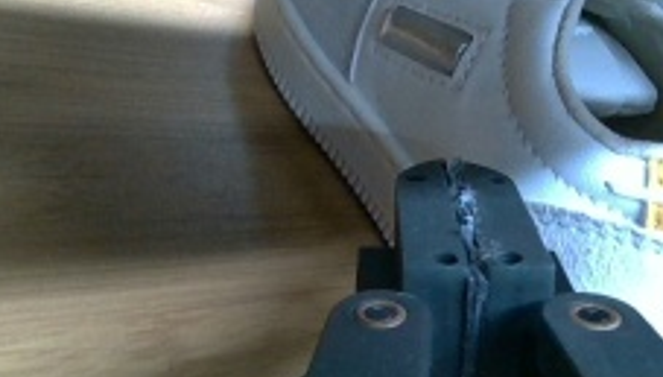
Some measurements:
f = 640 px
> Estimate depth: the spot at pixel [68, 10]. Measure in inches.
6.2 in
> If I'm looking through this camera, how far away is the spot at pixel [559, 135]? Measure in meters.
0.108 m
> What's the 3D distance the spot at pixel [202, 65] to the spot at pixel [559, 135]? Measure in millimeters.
93 mm
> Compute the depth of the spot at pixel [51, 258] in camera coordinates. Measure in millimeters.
115 mm
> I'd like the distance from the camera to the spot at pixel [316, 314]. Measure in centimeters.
12.6 cm
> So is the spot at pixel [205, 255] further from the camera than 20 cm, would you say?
no
